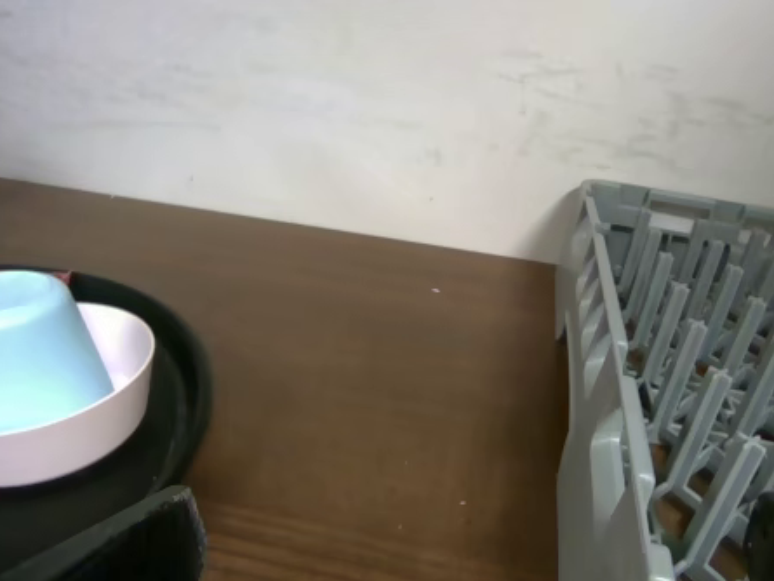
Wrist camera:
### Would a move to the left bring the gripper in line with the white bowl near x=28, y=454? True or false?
True.

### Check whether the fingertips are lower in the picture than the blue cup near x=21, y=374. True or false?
True.

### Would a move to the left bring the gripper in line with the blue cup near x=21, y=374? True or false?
True.

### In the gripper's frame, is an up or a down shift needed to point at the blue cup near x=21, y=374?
Down.

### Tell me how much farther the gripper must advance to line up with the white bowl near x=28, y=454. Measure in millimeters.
137 mm.

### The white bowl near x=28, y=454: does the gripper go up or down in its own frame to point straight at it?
Down.

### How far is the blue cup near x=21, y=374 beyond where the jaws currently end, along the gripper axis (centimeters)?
15.0 cm.

